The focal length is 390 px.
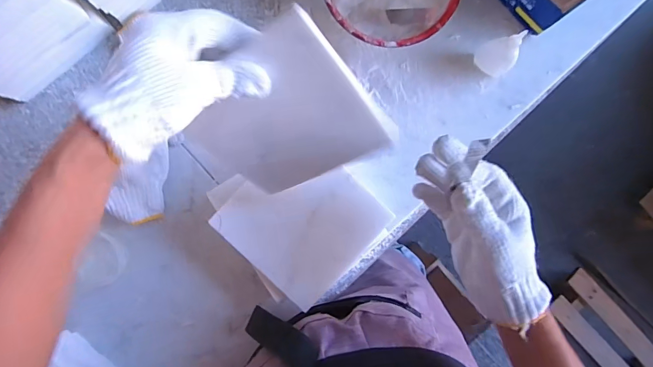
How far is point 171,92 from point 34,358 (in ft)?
0.632

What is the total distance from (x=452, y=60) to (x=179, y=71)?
38.0 cm

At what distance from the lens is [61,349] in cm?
45.8

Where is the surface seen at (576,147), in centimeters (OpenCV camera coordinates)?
(75.9, -11.0, 118.9)

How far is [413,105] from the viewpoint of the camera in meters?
0.515

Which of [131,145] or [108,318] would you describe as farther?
[108,318]

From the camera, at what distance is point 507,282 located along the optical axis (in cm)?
31.0

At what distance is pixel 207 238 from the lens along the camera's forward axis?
0.521 metres

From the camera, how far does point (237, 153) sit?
0.379 m

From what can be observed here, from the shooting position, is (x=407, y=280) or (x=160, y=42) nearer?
(x=160, y=42)

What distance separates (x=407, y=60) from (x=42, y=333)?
46.9 centimetres

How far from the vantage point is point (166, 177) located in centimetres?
50.9

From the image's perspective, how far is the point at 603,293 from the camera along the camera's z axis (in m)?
1.133

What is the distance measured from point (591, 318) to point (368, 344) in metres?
1.094

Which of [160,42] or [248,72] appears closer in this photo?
[160,42]

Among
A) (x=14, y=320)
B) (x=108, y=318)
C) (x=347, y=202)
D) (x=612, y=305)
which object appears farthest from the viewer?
(x=612, y=305)

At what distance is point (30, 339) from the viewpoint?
0.809 ft

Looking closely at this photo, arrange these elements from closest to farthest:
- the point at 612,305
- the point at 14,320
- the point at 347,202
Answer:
the point at 14,320 < the point at 347,202 < the point at 612,305

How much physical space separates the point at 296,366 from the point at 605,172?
1.198m

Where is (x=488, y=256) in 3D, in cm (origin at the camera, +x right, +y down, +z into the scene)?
(13.0, 5.9, 31.3)

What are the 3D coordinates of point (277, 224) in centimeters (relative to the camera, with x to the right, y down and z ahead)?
(-5.7, 4.7, 45.3)

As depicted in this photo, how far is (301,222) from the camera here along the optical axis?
0.451 meters

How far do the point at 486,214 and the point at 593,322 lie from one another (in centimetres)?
113.4
